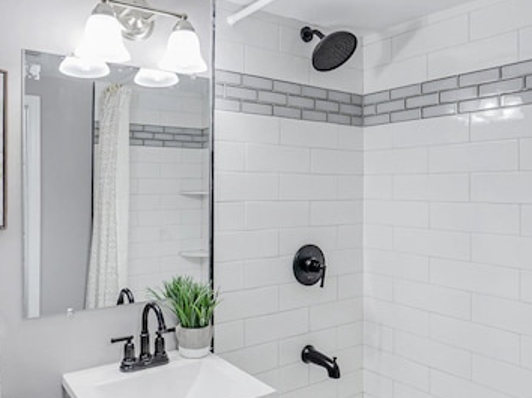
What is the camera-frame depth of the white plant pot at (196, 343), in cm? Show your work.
Opposite edges: (175, 335), (212, 335)
Physical span parallel to the image plane ≈ 13.8 cm
Span in the image = 212 - 175 = 37 px
Focal length ≈ 450 px
Depth = focal length · physical span / span in the image = 450 · 13.8 / 37 = 167.8 cm
